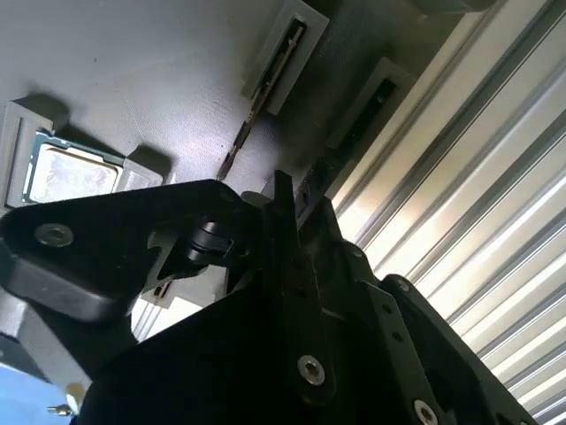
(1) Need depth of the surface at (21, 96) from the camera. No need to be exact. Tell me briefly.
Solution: I'd estimate 143 mm.
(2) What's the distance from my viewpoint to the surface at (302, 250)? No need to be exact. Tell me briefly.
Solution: 98 mm from the camera.
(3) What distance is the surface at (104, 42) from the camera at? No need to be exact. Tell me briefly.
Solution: It's about 133 mm away.
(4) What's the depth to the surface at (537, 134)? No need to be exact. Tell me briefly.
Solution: I'd say 155 mm.
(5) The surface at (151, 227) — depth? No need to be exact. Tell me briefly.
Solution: It's roughly 86 mm from the lens.
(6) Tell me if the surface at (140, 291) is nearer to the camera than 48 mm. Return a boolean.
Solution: False
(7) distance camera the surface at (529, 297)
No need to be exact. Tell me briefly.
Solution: Around 202 mm.
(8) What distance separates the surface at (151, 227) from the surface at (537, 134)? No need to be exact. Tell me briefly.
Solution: That's roughly 167 mm.
